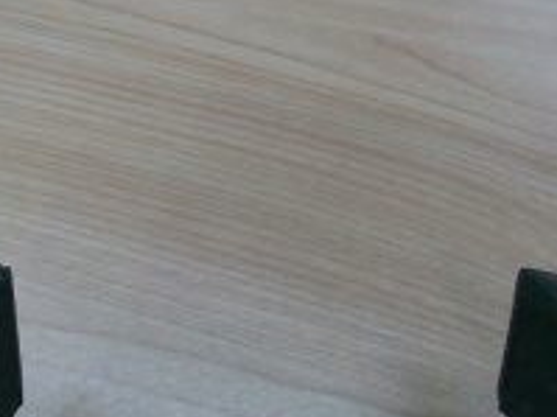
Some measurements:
In camera coordinates, the point at (354, 219) has a depth of 14 centimeters.
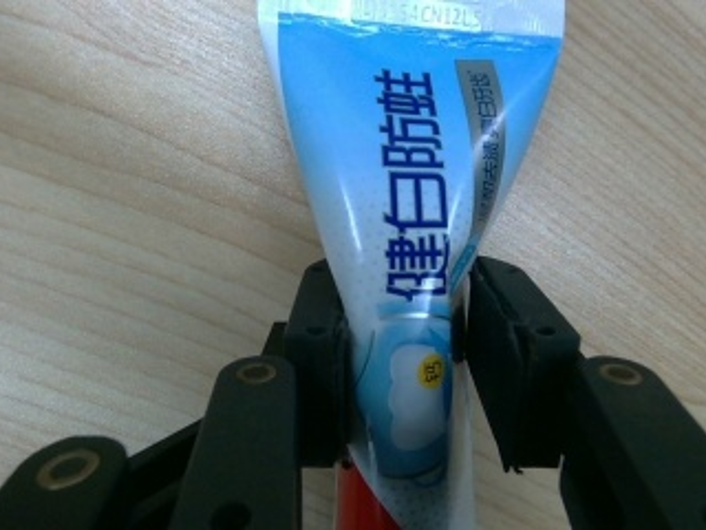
In camera coordinates, the point at (400, 76) has a depth of 8 centimeters.
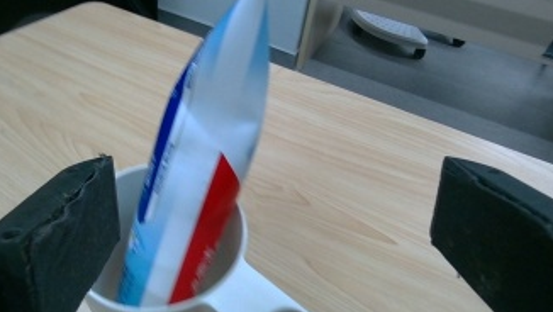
In camera coordinates, the point at (341, 80) has a depth of 163 centimeters.
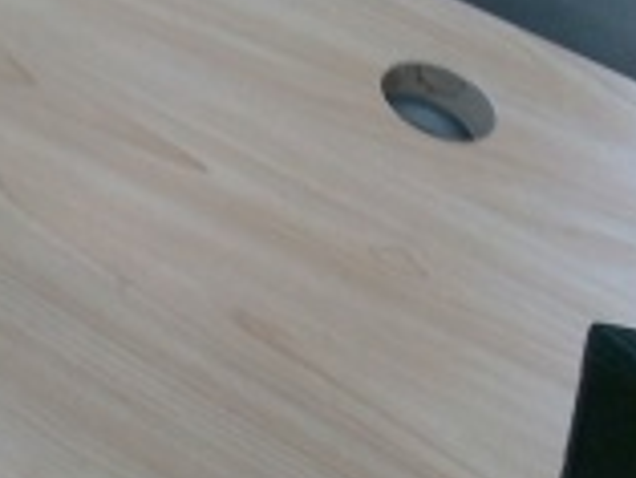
In camera coordinates, the point at (54, 326) has a depth of 25 centimeters.
